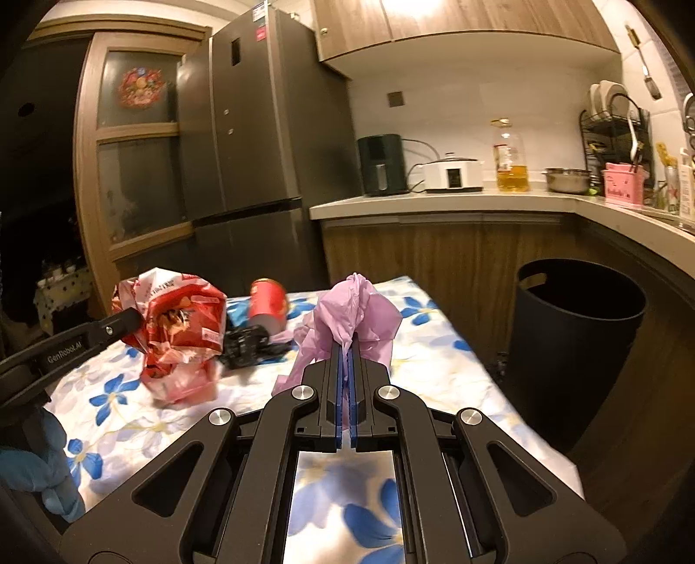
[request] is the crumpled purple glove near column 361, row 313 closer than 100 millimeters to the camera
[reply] Nope
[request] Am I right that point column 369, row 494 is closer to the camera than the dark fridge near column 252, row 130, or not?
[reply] Yep
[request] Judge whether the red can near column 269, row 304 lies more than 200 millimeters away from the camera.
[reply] Yep
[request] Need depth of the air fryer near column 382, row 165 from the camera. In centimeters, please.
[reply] Close to 111.0 centimeters.
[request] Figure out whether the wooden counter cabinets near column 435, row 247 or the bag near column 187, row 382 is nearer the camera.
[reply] The bag.
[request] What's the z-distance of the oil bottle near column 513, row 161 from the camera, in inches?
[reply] The camera is 35.1 inches from the oil bottle near column 513, row 161.
